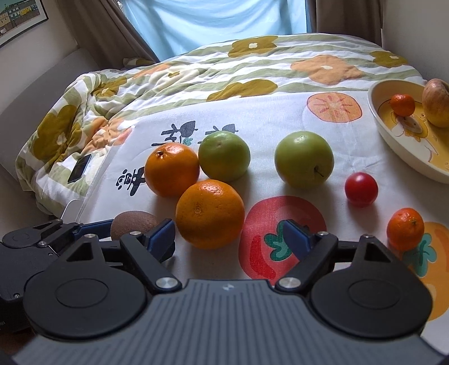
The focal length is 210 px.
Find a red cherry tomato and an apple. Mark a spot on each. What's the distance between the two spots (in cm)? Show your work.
Red cherry tomato: at (361, 185), depth ~ 15.2 cm
Apple: at (303, 156), depth ~ 16.4 cm
Gap across the image ~ 5.7 cm
Depth gap = 16.4 - 15.2 = 1.2 cm
Straight-line distance = sqrt(gap across the image**2 + depth gap**2) = sqrt(5.7**2 + 1.2**2) = 5.8 cm
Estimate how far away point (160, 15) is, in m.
1.161
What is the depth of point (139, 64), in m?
1.346
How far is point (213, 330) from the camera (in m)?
0.039
